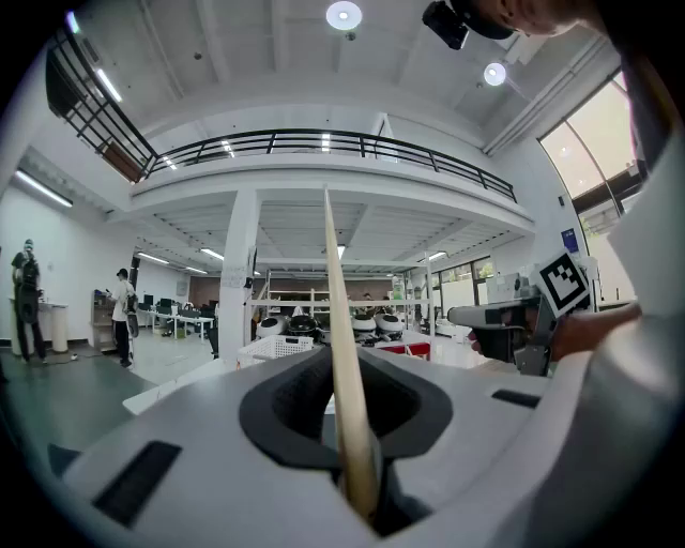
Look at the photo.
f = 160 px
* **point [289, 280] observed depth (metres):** 6.05
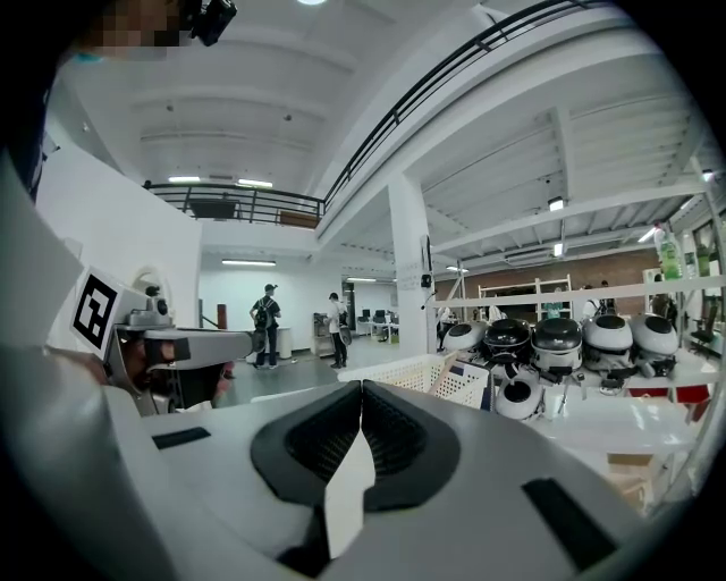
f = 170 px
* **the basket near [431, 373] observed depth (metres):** 0.56
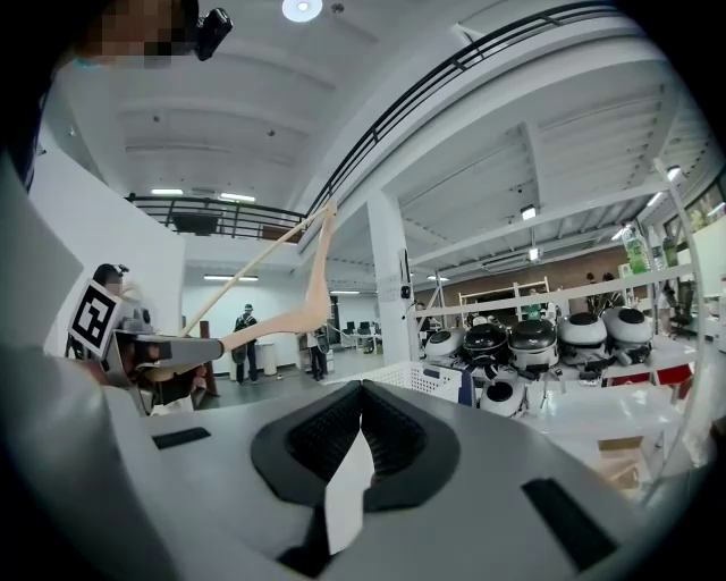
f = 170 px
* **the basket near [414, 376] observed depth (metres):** 0.60
